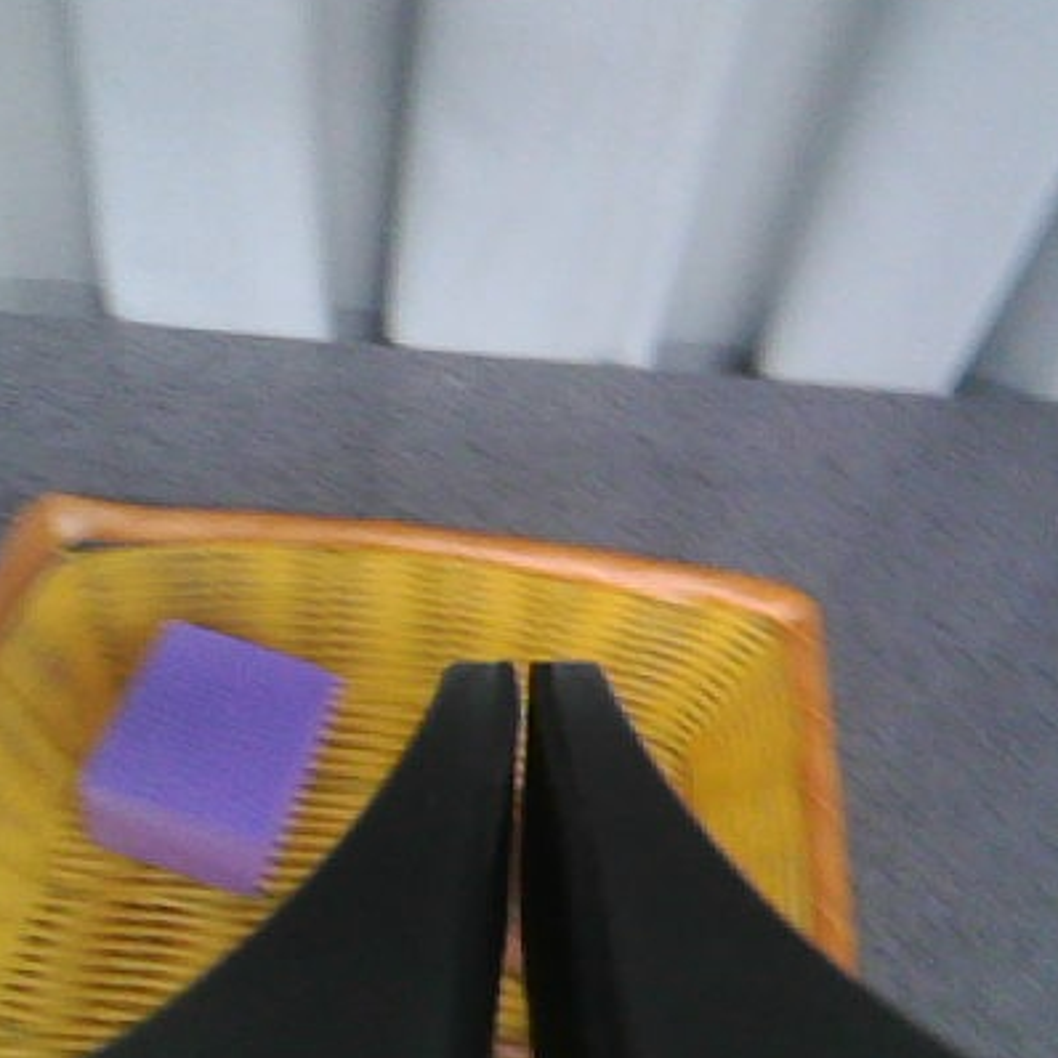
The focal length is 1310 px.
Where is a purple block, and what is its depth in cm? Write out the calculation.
Position in the image: (195, 774)
Endpoints: (163, 865), (242, 641)
Size in the image = √((242 - 163)² + (865 - 641)²) = 238 px
Real size ≈ 7.6 cm
Distance = focal length · real size / size in the image = 1310 · 7.6 / 238 = 41.8 cm
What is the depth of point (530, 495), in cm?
57.0
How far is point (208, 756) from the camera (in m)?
0.404
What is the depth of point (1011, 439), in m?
0.634
